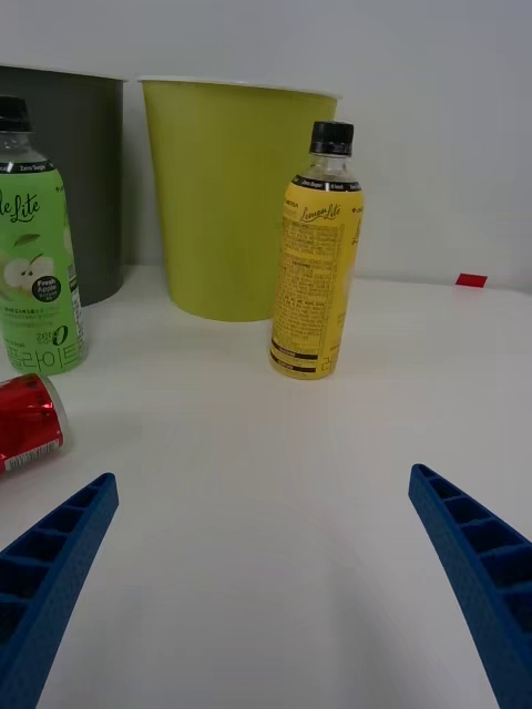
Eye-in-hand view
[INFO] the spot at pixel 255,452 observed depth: 0.307 m
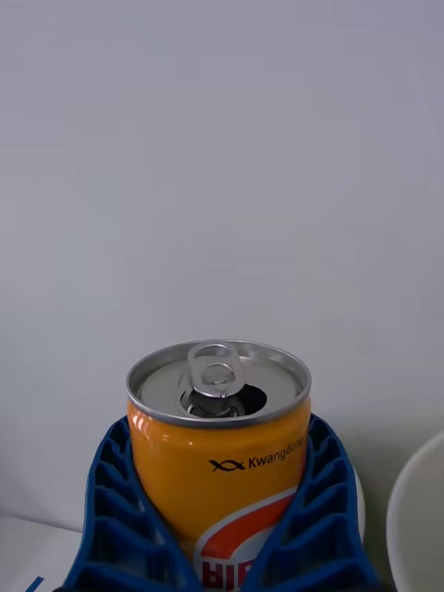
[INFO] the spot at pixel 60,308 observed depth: 0.429 m
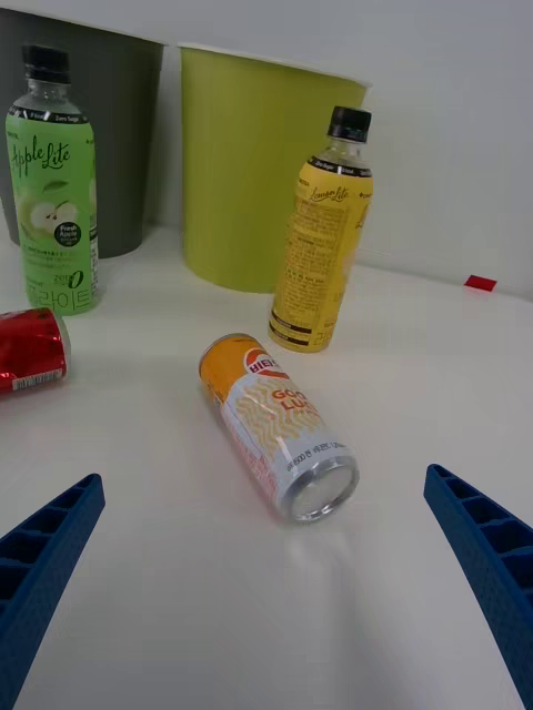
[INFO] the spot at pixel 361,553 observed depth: 0.246 m
